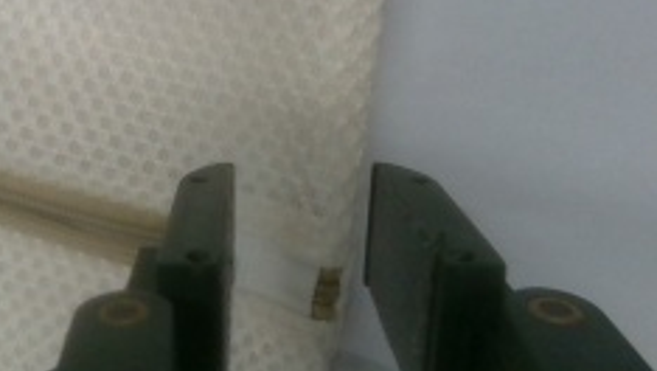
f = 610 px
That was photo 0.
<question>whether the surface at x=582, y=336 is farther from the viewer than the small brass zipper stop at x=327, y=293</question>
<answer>No</answer>
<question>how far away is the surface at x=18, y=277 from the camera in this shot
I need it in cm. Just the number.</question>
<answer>12.1</answer>
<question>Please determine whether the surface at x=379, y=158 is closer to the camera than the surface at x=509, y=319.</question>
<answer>No</answer>
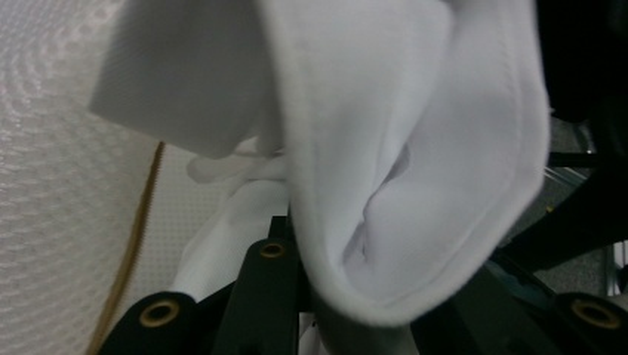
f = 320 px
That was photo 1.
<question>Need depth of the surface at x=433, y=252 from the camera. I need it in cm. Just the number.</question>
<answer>6.8</answer>
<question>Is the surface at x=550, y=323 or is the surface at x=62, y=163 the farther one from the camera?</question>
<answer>surface at x=62, y=163</answer>
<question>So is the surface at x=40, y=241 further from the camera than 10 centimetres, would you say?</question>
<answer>Yes</answer>
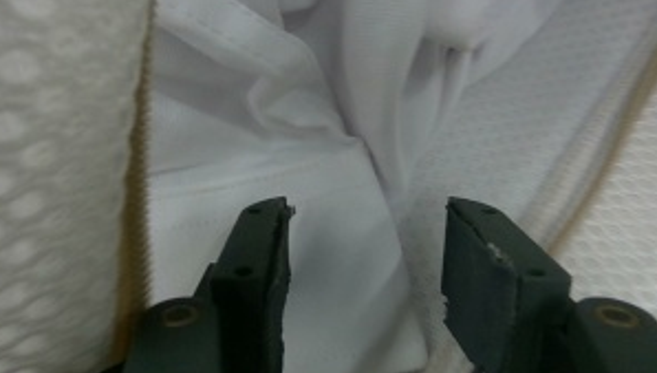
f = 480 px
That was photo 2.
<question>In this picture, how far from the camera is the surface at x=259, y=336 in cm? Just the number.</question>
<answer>7.2</answer>
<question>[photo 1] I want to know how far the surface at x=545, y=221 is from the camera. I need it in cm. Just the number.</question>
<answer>42.6</answer>
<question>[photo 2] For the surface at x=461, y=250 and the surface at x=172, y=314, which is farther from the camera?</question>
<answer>surface at x=461, y=250</answer>
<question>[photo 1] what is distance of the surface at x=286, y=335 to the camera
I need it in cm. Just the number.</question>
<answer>5.1</answer>
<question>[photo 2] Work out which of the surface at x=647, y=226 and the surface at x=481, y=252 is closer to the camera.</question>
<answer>surface at x=481, y=252</answer>
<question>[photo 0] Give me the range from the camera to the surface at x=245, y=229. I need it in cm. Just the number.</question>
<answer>11.3</answer>
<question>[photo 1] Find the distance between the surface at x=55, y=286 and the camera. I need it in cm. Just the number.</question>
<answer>15.5</answer>
